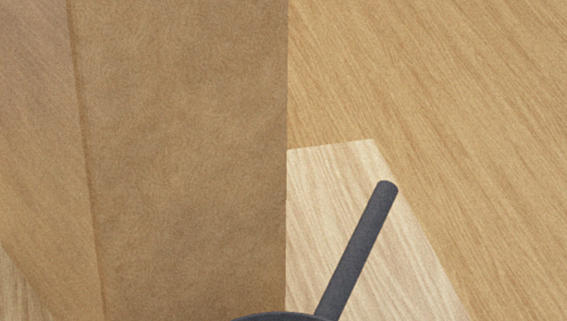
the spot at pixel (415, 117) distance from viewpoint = 296.1 cm
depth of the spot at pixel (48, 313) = 105.6 cm
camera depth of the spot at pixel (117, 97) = 79.3 cm
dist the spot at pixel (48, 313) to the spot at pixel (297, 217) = 28.1 cm
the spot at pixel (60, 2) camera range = 74.8 cm
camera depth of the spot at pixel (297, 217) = 117.7 cm
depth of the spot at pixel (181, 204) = 88.2 cm
